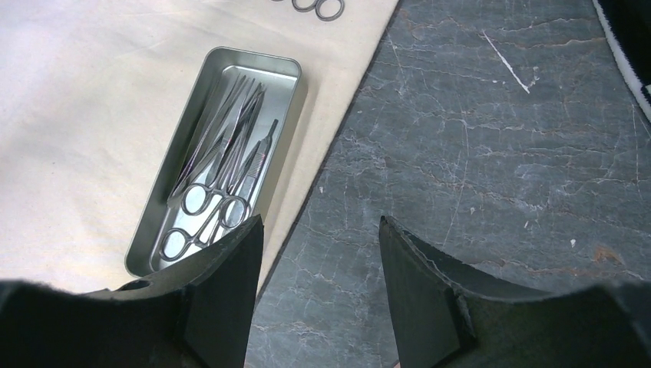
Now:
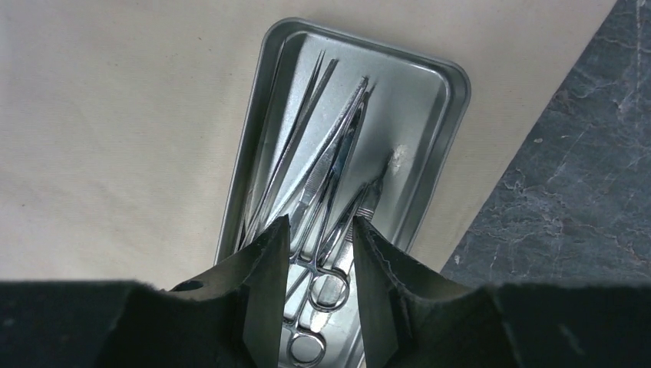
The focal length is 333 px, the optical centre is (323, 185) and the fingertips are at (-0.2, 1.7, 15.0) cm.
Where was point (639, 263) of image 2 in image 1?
[440, 185]
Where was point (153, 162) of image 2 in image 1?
[141, 135]
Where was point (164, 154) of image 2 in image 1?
[148, 130]
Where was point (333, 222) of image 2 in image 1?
[242, 162]
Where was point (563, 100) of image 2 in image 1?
[369, 91]
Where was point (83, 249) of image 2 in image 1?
[78, 191]
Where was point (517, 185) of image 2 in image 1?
[352, 138]
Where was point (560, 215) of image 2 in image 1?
[382, 155]
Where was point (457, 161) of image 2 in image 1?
[313, 123]
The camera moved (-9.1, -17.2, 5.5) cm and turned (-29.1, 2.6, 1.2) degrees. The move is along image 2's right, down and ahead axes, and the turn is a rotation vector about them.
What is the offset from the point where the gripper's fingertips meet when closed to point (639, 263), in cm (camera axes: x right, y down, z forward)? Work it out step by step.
Same point in image 1: (440, 185)
Lens distortion: small
With the camera's turn undone = (440, 185) rotated by (29.1, -2.6, -1.2) degrees = (437, -2)
Parallax in y = -2 - 263 = -265 px
Pixels from centre = -2 - 185 = -187 px
Depth = (focal length * move down - pixels from centre * move ahead) / parallax = (333 * (-17.2) - (-187) * 5.5) / (-265) = (-5727.6 - (-1028.5)) / (-265) = -4699.1 / (-265) = 17.7 cm
Right of the camera: about 17.0 cm
Down from the camera: about 4.2 cm
Offset = (right, down, depth) - fingertips = (17.0, 4.2, 17.7) - (-0.2, 1.7, 15.0) = (17.2, 2.5, 2.7) cm
Would closing now pinch that exact spot? no
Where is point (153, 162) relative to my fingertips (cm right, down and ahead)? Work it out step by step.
Same point in image 1: (141, 135)
Lens distortion: small
With the camera's turn undone = (141, 135) rotated by (29.1, -2.6, -1.2) degrees = (68, -71)
Parallax in y = -71 - 162 = -233 px
Pixels from centre = -71 - 185 = -256 px
Depth = (focal length * move down - pixels from centre * move ahead) / parallax = (333 * (-17.2) - (-256) * 5.5) / (-233) = (-5727.6 - (-1408)) / (-233) = -4319.6 / (-233) = 18.5 cm
Right of the camera = (x - centre x) * depth / focal length = (153 - 323) * 18.5 / 333 = -9.4 cm
Down from the camera = (y - centre y) * depth / focal length = (162 - 185) * 18.5 / 333 = -1.3 cm
Offset = (right, down, depth) - fingertips = (-9.4, -1.3, 18.5) - (-0.2, 1.7, 15.0) = (-9.2, -3.0, 3.5) cm
Would closing now pinch that exact spot? no
